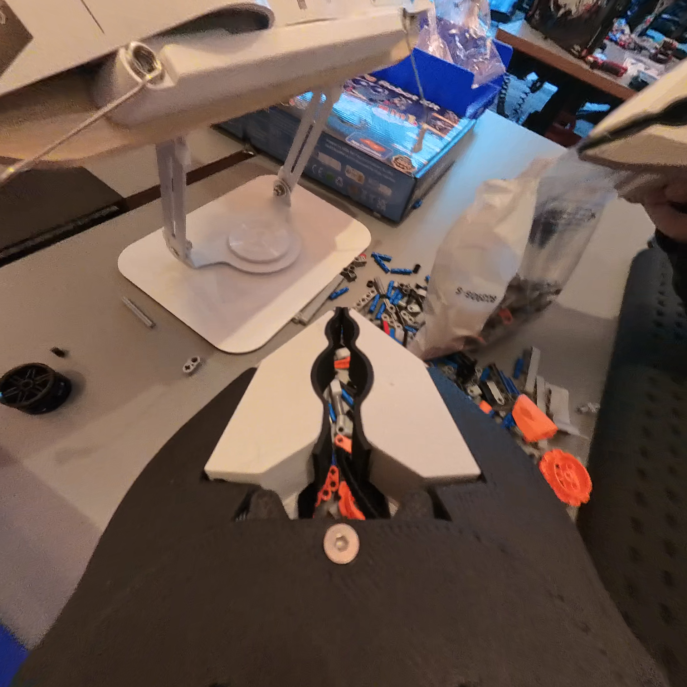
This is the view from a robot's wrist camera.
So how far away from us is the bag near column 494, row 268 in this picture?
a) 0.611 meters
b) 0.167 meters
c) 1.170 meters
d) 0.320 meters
b)
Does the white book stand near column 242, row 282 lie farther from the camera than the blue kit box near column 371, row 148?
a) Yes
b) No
b)
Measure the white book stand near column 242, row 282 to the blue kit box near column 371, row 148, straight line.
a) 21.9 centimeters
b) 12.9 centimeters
a)
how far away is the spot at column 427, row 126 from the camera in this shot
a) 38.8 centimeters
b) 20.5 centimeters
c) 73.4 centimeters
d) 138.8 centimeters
a)
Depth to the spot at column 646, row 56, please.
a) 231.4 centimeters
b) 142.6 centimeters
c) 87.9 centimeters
b)
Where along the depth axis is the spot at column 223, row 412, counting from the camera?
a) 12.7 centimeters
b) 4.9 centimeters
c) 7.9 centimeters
c)
